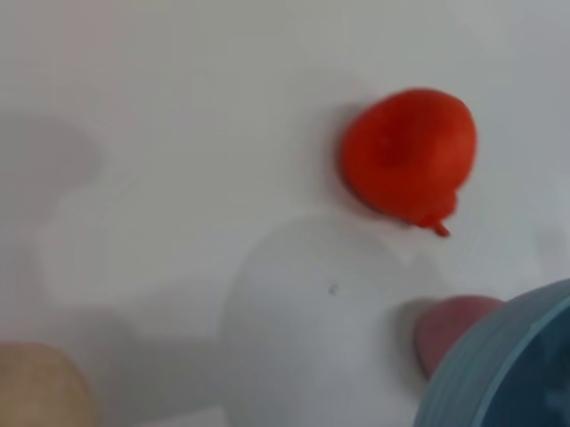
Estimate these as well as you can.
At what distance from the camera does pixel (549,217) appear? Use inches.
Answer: The depth is 17 inches.
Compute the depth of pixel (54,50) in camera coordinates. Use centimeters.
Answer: About 27 centimeters from the camera.
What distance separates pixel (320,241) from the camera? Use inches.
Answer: Depth: 12 inches.
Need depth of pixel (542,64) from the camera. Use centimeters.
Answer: About 50 centimeters from the camera.
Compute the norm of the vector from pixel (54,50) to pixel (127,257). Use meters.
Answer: Straight line: 0.11 meters.
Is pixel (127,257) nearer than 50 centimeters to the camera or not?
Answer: yes
